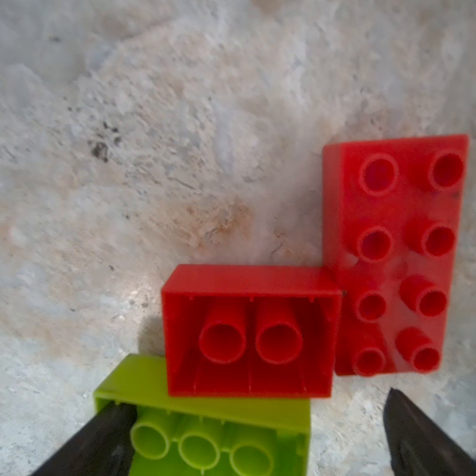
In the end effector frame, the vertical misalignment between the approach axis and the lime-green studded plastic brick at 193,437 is 0.7 cm down.
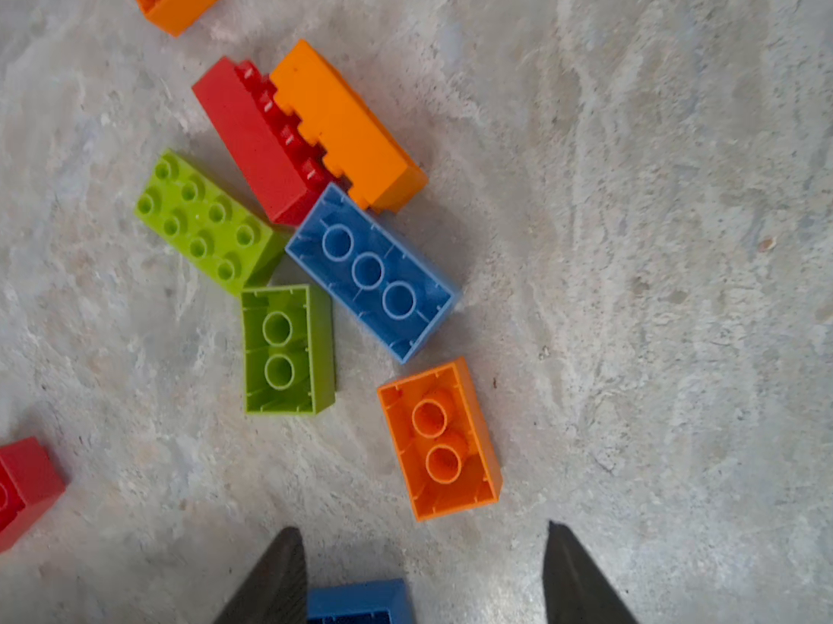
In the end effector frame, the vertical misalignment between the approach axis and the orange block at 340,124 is 4.4 cm up.
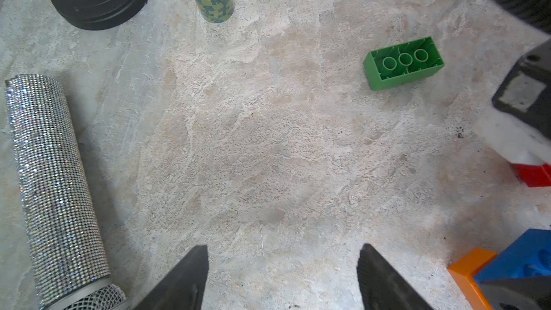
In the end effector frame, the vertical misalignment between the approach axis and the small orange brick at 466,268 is 7.1 cm down.
